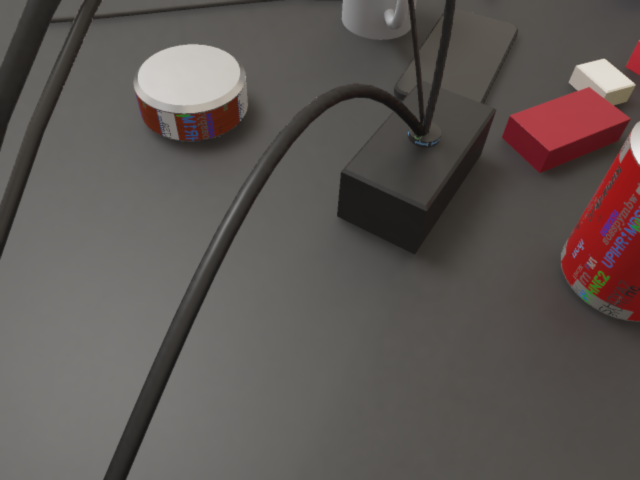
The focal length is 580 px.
the can located at [191, 92] distance from lens:
43.0 cm.
the phone located at [466, 56] depth estimate:
51.8 cm.
range to pixel [418, 240]:
37.3 cm.
the block located at [564, 129] camera range:
43.7 cm.
distance from the can located at [191, 92] to the block located at [564, 129]:
28.0 cm.
the phone located at [466, 56] / pixel [511, 174] distance:
14.0 cm.
